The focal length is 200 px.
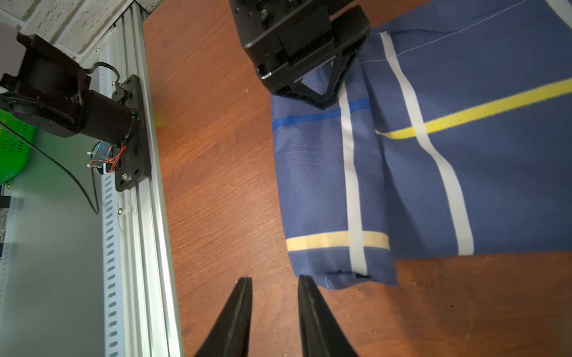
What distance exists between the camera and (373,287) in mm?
155

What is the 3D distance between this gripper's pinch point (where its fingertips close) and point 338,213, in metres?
0.07

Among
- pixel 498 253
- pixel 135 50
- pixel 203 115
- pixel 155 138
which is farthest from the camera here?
pixel 135 50

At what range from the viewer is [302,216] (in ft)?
0.49

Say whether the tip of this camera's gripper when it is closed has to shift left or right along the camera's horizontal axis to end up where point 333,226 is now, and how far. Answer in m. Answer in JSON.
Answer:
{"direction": "right", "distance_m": 0.037}

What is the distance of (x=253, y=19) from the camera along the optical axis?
0.350ft

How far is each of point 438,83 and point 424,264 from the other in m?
0.13

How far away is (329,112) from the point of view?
16.9cm

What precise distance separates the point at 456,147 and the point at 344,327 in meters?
0.15

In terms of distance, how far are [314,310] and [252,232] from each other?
14.4cm

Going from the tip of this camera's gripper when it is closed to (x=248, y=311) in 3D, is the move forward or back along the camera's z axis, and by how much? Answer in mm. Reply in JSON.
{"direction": "back", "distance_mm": 20}

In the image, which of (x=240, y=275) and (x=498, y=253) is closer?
(x=498, y=253)

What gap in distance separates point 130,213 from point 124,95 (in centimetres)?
19.2

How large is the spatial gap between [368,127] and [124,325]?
35.2cm

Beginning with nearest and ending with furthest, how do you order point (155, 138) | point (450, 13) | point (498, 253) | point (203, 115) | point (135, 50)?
point (498, 253)
point (450, 13)
point (203, 115)
point (155, 138)
point (135, 50)

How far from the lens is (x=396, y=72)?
172mm

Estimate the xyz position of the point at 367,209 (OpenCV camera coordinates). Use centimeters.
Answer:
(6.0, 2.1, 13.6)

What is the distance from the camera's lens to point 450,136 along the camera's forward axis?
147mm

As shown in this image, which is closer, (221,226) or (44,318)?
(221,226)

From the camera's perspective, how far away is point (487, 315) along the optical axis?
0.421 ft

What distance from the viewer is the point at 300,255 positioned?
0.14 m

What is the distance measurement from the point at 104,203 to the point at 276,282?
1.032 ft

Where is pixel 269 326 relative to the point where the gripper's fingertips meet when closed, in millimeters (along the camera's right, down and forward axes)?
(-10, 77, 88)

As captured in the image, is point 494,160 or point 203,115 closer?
point 494,160

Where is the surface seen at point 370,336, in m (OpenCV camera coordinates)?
(0.069, 0.112, 0.151)

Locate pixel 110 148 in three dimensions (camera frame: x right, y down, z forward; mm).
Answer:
(-276, -45, 328)

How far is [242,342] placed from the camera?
0.06 meters
